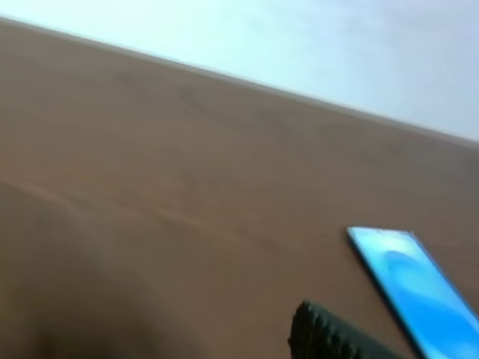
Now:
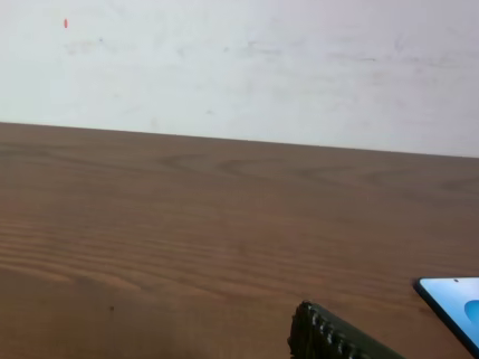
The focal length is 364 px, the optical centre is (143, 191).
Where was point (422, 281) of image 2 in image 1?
[349, 229]
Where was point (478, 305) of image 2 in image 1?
[395, 256]
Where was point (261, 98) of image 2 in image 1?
[232, 27]
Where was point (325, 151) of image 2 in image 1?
[285, 96]
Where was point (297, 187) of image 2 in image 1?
[252, 126]
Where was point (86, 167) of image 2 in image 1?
[30, 69]
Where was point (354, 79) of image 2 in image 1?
[329, 23]
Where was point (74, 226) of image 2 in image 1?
[7, 130]
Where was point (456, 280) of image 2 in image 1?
[378, 231]
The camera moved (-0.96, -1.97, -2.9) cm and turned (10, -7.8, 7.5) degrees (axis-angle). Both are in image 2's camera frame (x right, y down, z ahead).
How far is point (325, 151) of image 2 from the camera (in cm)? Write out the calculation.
Same point in image 1: (285, 96)
Lens distortion: small
With the camera's turn undone = (285, 96) rotated by (-10, 7.8, -7.5) degrees = (329, 136)
Parallax in y = 136 − 151 = -15 px
Pixels from centre = 136 − 191 = -55 px
Depth = (focal length × move down − pixels from centre × move ahead) ÷ parallax = (364 × (-1.97) − (-55) × (-2.9)) ÷ (-15) = (-717.08 − 159.5) ÷ (-15) = -876.58 ÷ (-15) = 58.4 cm
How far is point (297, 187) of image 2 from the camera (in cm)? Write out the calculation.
Same point in image 1: (252, 126)
Lens distortion: small
With the camera's turn undone = (252, 126) rotated by (-10, 7.8, -7.5) degrees = (300, 171)
Parallax in y = 171 − 187 = -16 px
Pixels from centre = 171 − 191 = -20 px
Depth = (focal length × move down − pixels from centre × move ahead) ÷ parallax = (364 × (-1.97) − (-20) × (-2.9)) ÷ (-16) = (-717.08 − 58) ÷ (-16) = -775.08 ÷ (-16) = 48.4 cm
